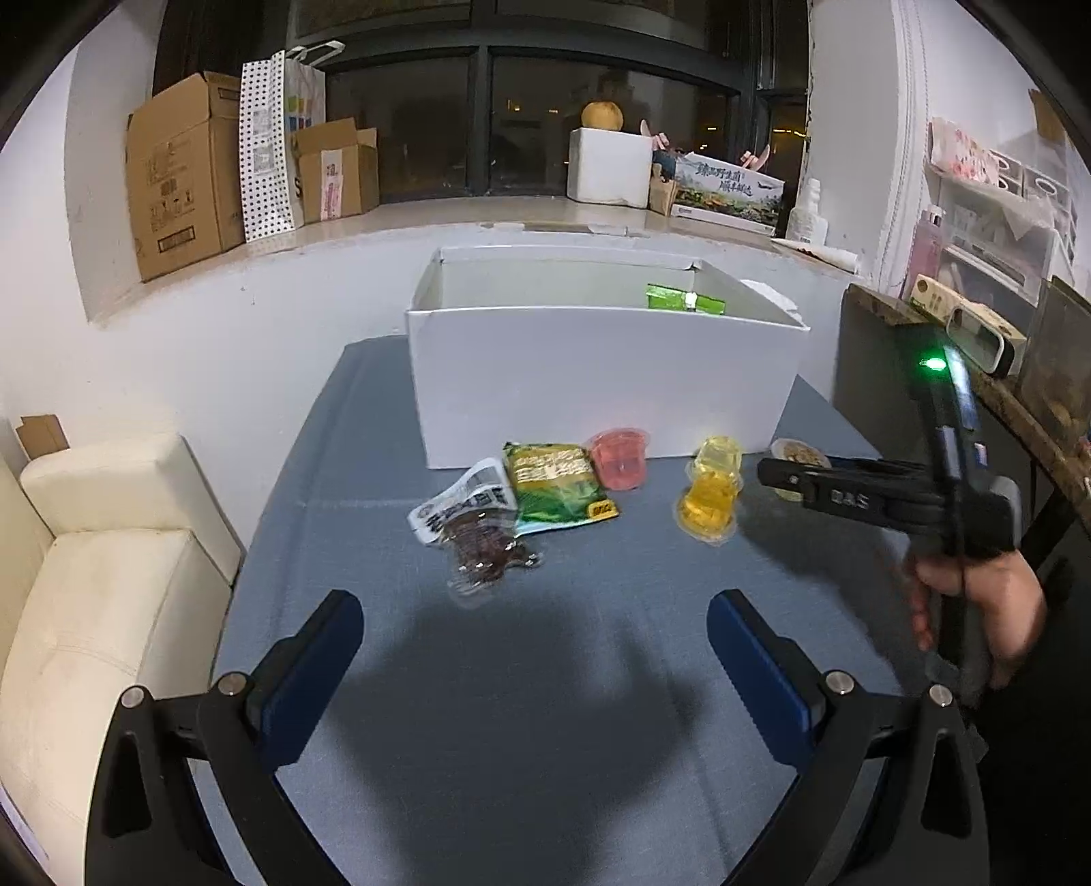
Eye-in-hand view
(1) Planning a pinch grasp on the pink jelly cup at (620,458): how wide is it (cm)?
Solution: 4.0 centimeters
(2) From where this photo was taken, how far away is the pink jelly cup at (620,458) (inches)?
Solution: 11.2 inches
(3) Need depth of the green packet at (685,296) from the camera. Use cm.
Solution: 37.1 centimeters
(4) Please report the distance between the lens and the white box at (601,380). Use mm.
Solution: 265 millimeters
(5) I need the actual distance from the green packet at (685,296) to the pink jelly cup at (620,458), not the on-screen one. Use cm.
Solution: 20.5 centimeters
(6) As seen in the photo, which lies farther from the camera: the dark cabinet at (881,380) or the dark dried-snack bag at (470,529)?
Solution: the dark cabinet
